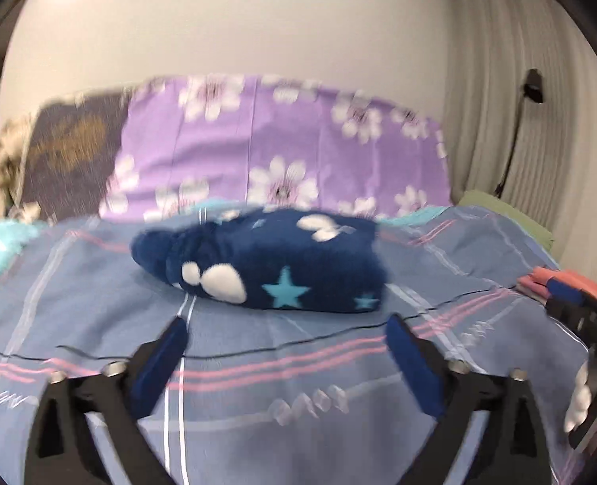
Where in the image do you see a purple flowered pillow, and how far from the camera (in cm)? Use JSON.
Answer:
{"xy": [280, 148], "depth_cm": 79.9}

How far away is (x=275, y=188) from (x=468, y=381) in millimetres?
778

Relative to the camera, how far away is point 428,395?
65mm

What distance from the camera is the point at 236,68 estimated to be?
76.7 cm

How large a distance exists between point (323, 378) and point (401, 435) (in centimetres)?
9.5

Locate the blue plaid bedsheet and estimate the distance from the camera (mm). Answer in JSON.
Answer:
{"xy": [292, 386], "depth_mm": 190}

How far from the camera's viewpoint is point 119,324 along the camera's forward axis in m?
0.22

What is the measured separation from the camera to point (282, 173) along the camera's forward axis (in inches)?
31.61

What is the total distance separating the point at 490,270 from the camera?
50.8cm

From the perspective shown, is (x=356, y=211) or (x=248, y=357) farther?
(x=356, y=211)

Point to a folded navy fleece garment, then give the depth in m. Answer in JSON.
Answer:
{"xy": [275, 263], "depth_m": 0.279}

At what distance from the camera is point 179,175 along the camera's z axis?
26.97 inches

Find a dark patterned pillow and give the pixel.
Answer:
[69, 148]

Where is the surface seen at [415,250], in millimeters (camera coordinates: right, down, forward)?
(319, 20, 612)

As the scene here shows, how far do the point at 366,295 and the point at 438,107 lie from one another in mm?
1493

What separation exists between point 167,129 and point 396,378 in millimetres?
890

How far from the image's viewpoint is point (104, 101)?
58.4 centimetres

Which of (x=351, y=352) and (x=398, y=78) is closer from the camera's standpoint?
(x=351, y=352)

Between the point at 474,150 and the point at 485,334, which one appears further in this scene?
the point at 474,150

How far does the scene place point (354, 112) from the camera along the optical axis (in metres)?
0.89

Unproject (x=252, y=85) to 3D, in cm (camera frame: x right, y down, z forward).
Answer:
(-16.6, -59.3, 76.4)
